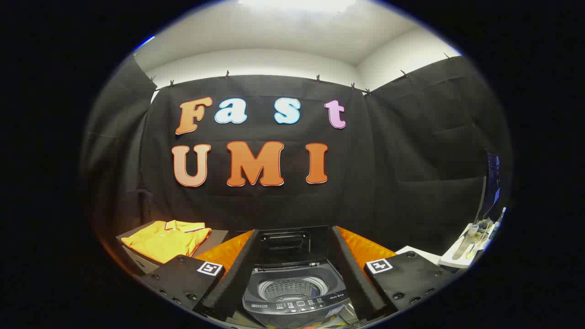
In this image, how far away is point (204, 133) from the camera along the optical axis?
0.847 m

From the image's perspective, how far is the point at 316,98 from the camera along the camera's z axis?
1.102 meters

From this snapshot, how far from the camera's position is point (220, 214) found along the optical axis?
842mm

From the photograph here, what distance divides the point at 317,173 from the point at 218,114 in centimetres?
88.2

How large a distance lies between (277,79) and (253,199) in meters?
1.109

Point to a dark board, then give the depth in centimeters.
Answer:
[216,236], 43.7 centimeters

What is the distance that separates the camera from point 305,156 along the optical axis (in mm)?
1021

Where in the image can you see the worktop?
(416, 251)

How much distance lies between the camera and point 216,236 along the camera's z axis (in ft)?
1.451

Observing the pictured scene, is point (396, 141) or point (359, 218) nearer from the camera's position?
point (396, 141)

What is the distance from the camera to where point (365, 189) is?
3.717ft

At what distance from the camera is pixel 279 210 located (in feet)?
3.101

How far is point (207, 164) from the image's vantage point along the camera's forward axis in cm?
83.4

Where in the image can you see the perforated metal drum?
[292,288]

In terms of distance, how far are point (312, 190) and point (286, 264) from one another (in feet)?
2.010

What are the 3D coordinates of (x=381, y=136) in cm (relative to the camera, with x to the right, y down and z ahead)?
(74.4, -30.8, 110.3)

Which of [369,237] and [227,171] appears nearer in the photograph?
[227,171]

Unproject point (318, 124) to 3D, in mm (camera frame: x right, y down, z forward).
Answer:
(170, -379, 1077)

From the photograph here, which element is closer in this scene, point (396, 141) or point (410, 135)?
point (410, 135)

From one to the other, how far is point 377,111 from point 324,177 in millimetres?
889
